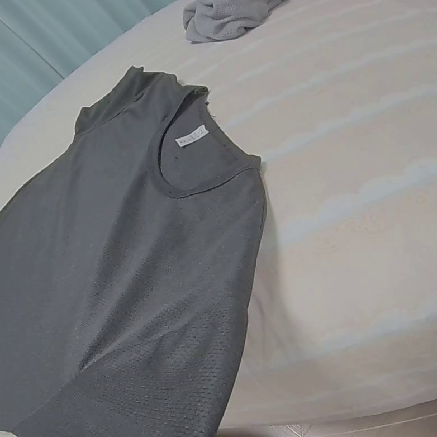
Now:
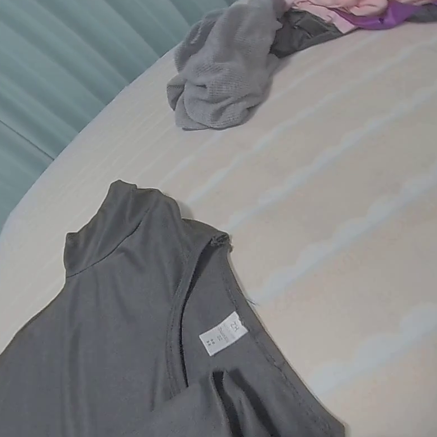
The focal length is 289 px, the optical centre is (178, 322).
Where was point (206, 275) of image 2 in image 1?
[187, 112]
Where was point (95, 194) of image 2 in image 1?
[105, 92]
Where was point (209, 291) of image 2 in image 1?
[188, 119]
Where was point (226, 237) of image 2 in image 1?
[205, 89]
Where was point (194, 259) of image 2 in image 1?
[180, 100]
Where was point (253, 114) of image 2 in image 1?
[248, 32]
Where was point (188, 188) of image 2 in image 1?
[187, 77]
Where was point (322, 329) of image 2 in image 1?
[262, 136]
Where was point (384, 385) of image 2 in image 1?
[298, 156]
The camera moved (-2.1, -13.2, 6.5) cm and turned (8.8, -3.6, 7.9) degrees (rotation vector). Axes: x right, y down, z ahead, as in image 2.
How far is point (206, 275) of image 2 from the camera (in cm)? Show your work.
Match in image 1: (187, 112)
Lens distortion: too large to triangulate
Depth by eye ≈ 22.8 cm
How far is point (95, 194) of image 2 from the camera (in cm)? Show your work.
Match in image 1: (105, 92)
Lens distortion: too large to triangulate
Depth by eye ≈ 50.4 cm
